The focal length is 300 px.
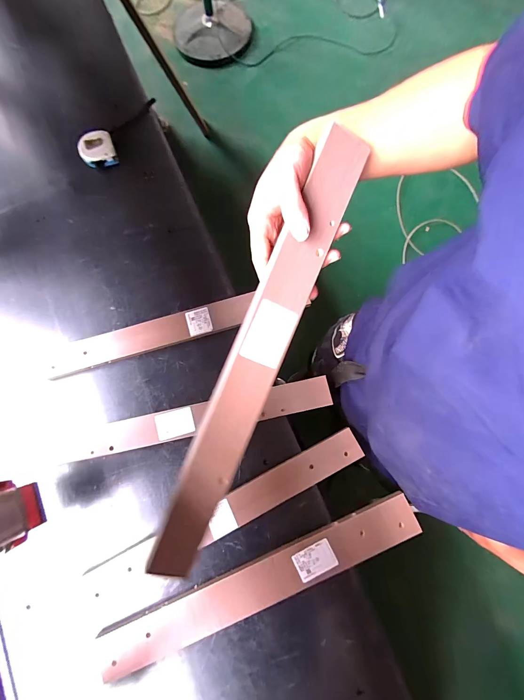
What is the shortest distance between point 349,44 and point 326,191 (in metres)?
2.352

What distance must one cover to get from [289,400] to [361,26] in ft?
8.261

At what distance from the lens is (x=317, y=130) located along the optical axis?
308 mm

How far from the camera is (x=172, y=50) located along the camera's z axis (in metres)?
1.767

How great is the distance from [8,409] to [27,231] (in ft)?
1.119

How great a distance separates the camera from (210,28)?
73.34 inches

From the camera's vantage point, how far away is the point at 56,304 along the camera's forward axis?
566mm

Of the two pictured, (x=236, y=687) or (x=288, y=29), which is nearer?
(x=236, y=687)

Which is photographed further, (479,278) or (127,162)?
(127,162)

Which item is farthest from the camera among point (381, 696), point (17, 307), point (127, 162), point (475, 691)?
point (475, 691)

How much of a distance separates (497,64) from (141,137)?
63.2cm

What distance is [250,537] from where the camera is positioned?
1.575 feet

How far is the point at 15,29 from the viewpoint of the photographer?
680 mm

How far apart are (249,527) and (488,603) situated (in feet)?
4.413

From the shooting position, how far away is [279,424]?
1.702ft

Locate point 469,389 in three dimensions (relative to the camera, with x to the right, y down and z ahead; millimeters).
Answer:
(158, 30, 233)

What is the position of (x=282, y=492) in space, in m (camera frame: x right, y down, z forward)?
(0.032, 0.222, 0.473)

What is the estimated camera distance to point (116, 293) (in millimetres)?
570

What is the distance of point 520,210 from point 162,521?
22.31 inches

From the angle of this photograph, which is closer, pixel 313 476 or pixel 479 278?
pixel 479 278

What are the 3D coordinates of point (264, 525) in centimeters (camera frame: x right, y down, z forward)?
(0.3, 27.9, 48.4)

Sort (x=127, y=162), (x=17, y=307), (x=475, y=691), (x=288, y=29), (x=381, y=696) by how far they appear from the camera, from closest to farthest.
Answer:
(x=381, y=696)
(x=17, y=307)
(x=127, y=162)
(x=475, y=691)
(x=288, y=29)

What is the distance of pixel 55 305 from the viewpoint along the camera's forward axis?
1.855 feet
